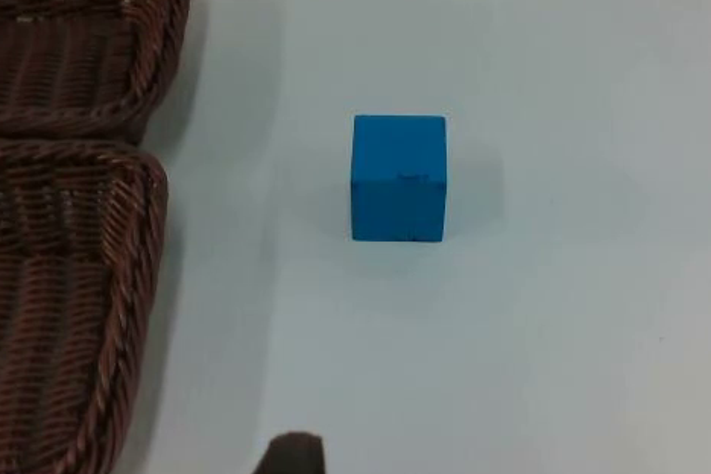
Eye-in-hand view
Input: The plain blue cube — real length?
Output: 6.6 cm
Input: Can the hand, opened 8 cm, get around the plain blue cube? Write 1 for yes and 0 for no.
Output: 1
